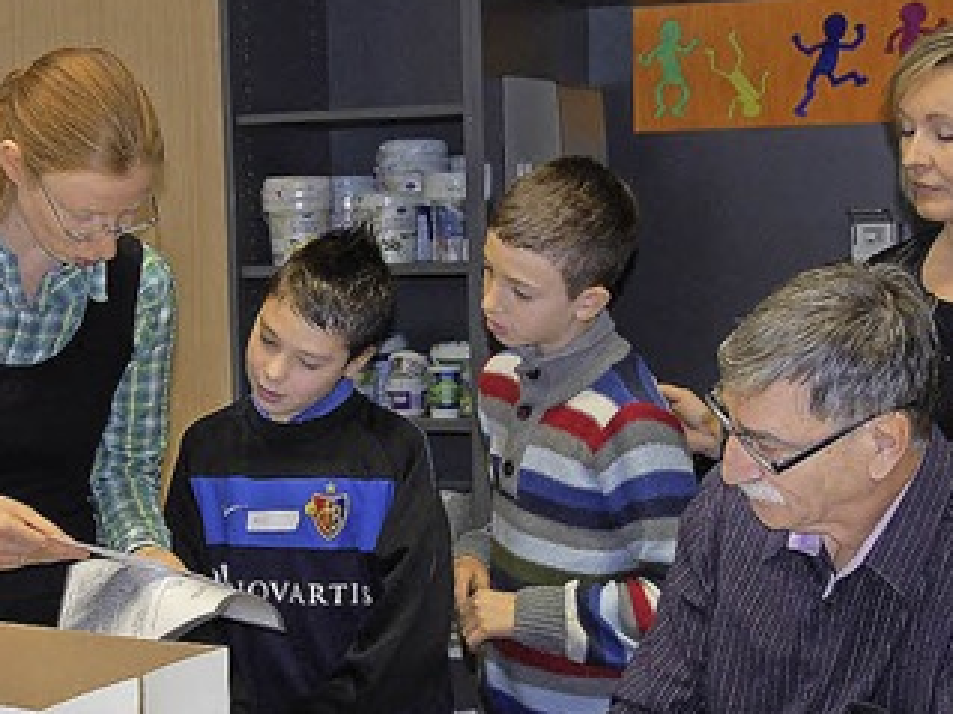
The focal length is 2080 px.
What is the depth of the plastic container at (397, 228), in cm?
383.8
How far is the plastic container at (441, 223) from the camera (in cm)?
381.2
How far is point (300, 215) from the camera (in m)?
3.92
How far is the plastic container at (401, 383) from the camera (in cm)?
390.8
